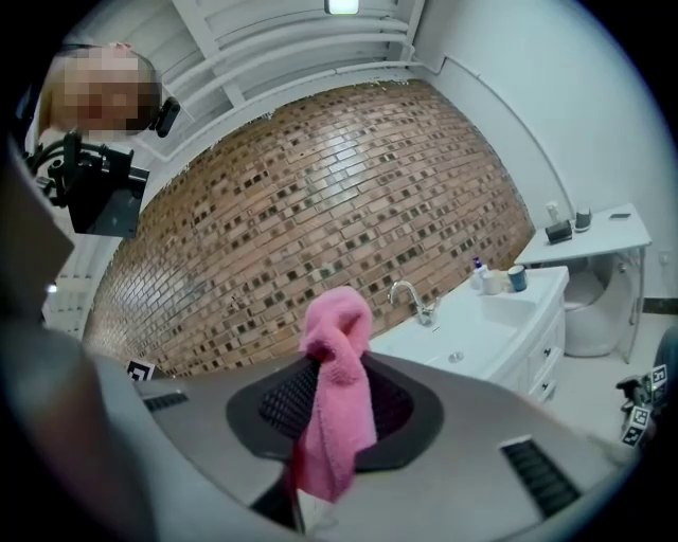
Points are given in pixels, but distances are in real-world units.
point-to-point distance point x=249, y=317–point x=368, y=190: 93.1 centimetres.
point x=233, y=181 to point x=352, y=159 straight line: 72.6 centimetres.
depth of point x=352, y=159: 81.1 centimetres.
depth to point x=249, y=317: 77.0 centimetres.
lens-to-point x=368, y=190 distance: 80.2 centimetres.
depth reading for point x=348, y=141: 81.8 centimetres.
